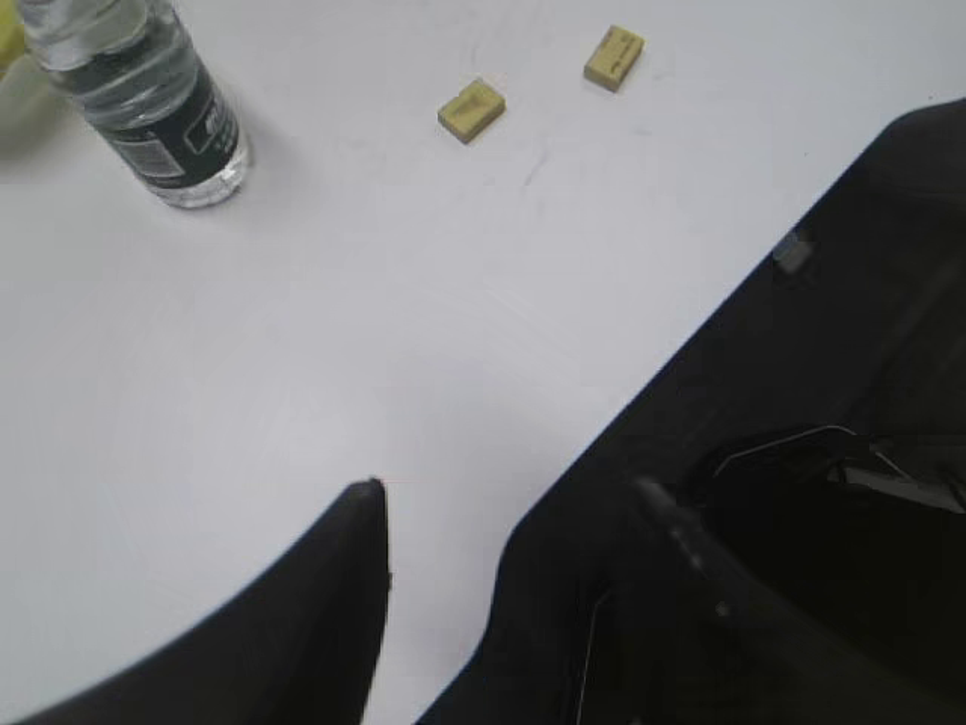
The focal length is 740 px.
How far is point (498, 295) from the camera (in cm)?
37.8
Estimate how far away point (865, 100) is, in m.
0.41
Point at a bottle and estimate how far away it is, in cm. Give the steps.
Pixel: (118, 56)
Endpoints: (88, 119), (196, 56)
Span in pixels = sqrt((196 - 88)**2 + (119 - 56)**2) = 125 px
Actual span ~ 5.3 cm
Depth = focal length * actual span / span in pixels = 740 * 5.3 / 125 = 31.4 cm
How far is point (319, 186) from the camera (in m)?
0.40
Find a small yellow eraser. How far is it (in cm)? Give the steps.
Pixel: (619, 52)
Endpoints: (598, 83), (630, 33)
Span in pixels = sqrt((630 - 598)**2 + (83 - 33)**2) = 59 px
Actual span ~ 3.3 cm
Depth = focal length * actual span / span in pixels = 740 * 3.3 / 59 = 41.4 cm
